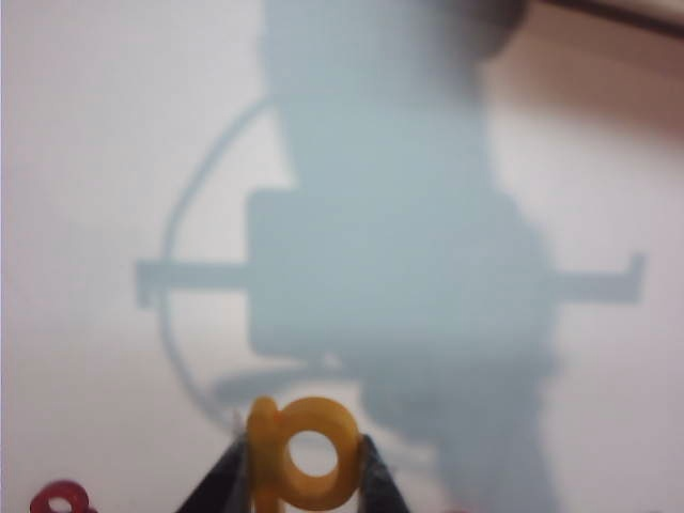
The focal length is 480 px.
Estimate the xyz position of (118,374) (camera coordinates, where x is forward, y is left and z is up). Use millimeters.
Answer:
(194, 91, -47)

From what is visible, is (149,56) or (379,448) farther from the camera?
(379,448)

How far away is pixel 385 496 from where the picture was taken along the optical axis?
0.08 m

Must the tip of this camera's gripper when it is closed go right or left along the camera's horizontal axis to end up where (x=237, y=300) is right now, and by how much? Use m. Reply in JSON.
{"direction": "left", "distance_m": 0.033}

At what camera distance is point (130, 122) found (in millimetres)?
173

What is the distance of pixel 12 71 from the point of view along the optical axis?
17.1 cm

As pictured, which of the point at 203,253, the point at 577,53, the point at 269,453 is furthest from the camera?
the point at 203,253

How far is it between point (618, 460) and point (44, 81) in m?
0.26

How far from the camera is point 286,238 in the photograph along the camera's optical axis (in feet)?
0.59

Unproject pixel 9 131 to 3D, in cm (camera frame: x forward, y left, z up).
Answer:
(17.6, 12.3, 4.4)

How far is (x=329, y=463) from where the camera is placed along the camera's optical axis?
0.646 feet

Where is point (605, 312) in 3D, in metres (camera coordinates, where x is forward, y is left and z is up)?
(0.178, -0.094, -0.021)

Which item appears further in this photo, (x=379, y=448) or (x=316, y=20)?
(x=379, y=448)

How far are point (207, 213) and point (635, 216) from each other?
0.497ft

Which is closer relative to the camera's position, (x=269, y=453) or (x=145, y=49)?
(x=269, y=453)

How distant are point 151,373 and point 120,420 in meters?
0.03

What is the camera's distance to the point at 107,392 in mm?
196

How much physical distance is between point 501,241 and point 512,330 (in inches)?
1.36

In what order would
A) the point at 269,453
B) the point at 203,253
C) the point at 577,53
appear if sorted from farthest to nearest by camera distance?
the point at 203,253, the point at 577,53, the point at 269,453

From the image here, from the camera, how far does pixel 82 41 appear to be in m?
0.17

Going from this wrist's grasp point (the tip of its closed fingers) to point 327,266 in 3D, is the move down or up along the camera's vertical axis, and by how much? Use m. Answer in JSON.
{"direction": "up", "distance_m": 0.033}

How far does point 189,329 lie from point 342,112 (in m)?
0.10

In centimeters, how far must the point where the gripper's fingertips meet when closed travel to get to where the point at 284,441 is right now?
0.6

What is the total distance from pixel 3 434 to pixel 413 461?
0.17m

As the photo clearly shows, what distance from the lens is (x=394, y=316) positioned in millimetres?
183

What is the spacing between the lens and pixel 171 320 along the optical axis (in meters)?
0.19

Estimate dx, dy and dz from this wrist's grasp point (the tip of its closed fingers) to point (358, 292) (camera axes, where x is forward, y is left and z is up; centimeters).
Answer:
(8.6, -1.3, 2.3)
